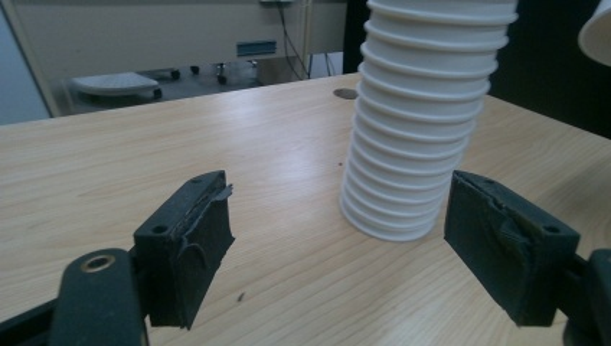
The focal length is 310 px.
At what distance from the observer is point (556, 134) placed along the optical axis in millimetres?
455

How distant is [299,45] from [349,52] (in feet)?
0.94

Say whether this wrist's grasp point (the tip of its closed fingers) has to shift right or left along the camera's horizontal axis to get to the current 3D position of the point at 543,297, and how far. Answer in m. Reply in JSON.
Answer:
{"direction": "right", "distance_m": 0.043}

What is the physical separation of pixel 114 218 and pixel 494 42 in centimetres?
30.2

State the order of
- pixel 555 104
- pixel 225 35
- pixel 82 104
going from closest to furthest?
1. pixel 555 104
2. pixel 225 35
3. pixel 82 104

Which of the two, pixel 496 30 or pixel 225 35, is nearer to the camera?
pixel 496 30

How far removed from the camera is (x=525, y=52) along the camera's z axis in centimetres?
88.6

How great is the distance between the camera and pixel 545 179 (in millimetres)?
354

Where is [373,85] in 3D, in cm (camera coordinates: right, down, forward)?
(4.5, -5.8, 20.6)

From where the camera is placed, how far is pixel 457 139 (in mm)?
211

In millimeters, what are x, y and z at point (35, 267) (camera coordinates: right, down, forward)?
(-188, 65, 216)

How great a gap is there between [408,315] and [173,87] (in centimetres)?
210.9

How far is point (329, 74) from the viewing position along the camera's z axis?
191.6 cm

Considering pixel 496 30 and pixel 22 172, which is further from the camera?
pixel 22 172

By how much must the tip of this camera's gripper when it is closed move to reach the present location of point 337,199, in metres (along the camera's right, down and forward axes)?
(0.021, 0.018, 0.186)

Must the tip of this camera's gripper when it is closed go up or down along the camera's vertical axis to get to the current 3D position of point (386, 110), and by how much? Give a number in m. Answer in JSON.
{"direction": "up", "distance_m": 0.049}

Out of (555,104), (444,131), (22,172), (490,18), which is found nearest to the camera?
(490,18)

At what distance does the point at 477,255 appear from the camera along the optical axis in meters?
0.08

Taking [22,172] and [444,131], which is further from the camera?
[22,172]

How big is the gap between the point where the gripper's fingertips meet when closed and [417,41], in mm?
114

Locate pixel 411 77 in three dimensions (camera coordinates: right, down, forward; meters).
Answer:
(0.063, -0.058, 0.187)

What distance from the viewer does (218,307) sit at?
0.660ft

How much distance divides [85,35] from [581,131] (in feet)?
5.01

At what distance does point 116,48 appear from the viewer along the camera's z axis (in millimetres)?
1265

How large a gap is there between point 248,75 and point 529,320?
2360 mm

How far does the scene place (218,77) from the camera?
6.950 feet

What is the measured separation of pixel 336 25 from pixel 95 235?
1694 millimetres
